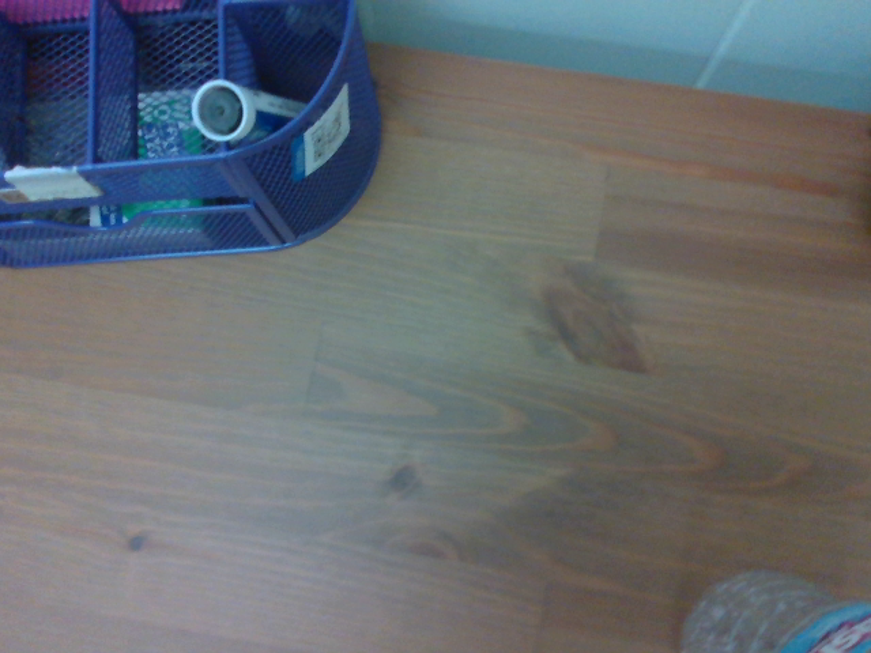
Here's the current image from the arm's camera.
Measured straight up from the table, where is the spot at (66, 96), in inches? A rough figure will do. about 1 inch
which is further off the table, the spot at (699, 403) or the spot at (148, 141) the spot at (148, 141)
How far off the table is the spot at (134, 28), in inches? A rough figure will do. about 1 inch
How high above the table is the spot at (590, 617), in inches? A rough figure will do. about 0 inches
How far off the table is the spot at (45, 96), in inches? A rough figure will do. about 1 inch
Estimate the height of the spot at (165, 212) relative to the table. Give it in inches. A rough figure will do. about 2 inches
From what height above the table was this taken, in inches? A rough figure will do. about 14 inches
